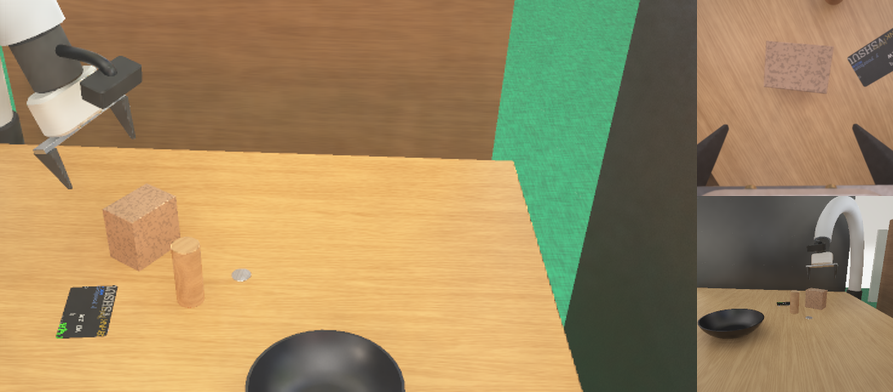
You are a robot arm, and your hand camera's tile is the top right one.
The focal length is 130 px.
**Estimate how far the box at x=798, y=66 lies from point x=851, y=167 in the physical scene. A rough figure will do.**
approximately 206 millimetres

**Which one is closer up, the card at x=883, y=55 or the box at x=798, y=66?**
the box

**Quick one: depth of point x=889, y=91? A rough figure will do.**
approximately 209 millimetres

**For point x=867, y=79 and point x=757, y=164, which is farther from the camera?**
point x=757, y=164

**Find the difference in distance from the camera, point x=851, y=167 versus point x=771, y=27. A rough figure will do.**
approximately 31 millimetres

**Depth reading at point x=864, y=96? A rough figure will do.**
approximately 213 millimetres

**Depth of point x=876, y=18 from the viewer? A rough figure will do.**
approximately 192 millimetres

